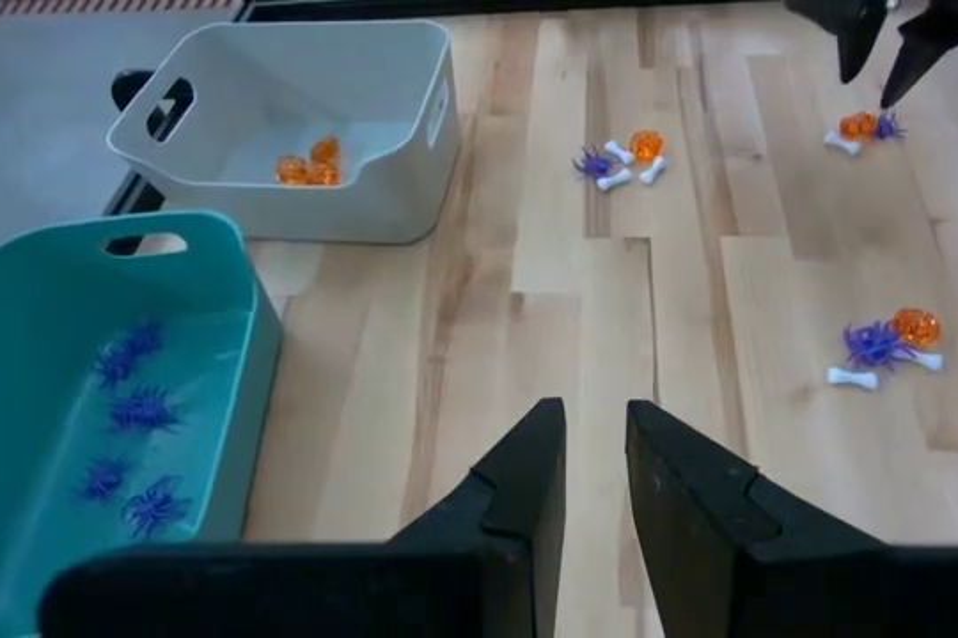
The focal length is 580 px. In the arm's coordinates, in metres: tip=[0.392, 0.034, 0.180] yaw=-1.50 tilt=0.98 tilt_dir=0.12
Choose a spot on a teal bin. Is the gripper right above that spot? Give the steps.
Teal bin: pixel (78, 390)
Spot straight below the gripper: (602, 607)
Gap right in the image ≈ -0.299 m
Gap up in the image ≈ 0.115 m
Image right, in the arm's axes = (cos(yaw), sin(yaw)) = (cos(-1.50), sin(-1.50)) = (0.071, -0.997)
Image up, in the arm's axes = (-sin(yaw), cos(yaw)) = (0.997, 0.071)
Move = gap right · image right + gap up · image up = -0.299 · (0.071, -0.997) + 0.115 · (0.997, 0.071) = (0.093, 0.306) m
Target = tip + move = (0.392, 0.034) + (0.093, 0.306) = (0.485, 0.340) m
Distance to move = √(0.093² + 0.306²) = 0.320 m
Lined up (within 0.02 m)? 0.320 ≥ 0.02, so no
